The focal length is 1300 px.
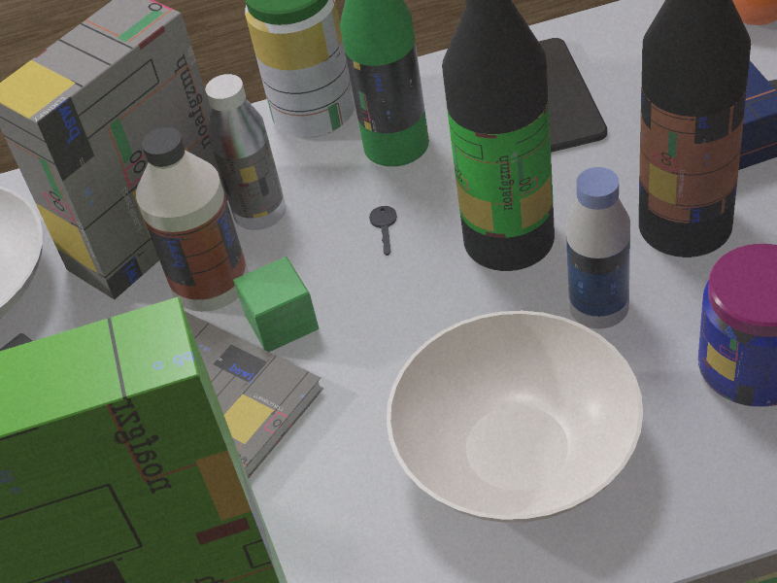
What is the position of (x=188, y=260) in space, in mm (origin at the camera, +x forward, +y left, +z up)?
(1029, 158, 24)

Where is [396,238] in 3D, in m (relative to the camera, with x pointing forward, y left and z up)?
(1.102, -0.007, 0.045)

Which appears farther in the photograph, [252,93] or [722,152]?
[252,93]

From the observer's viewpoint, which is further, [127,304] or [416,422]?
[127,304]

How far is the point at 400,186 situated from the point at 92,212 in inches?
10.67

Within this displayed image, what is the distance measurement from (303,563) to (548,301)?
0.290 meters

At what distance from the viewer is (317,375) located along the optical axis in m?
1.016

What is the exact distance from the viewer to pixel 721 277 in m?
0.905

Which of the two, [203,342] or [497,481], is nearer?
[497,481]

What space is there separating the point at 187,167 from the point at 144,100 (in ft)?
0.255

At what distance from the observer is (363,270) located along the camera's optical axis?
108.3 cm

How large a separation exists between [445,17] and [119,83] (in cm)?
56.8

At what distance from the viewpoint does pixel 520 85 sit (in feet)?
3.027

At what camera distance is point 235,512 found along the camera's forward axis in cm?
71.5

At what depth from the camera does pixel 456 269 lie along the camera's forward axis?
107.0cm

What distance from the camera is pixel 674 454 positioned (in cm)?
92.7

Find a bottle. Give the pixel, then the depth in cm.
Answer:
[244, 155], 106.6 cm

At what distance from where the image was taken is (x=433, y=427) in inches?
37.47
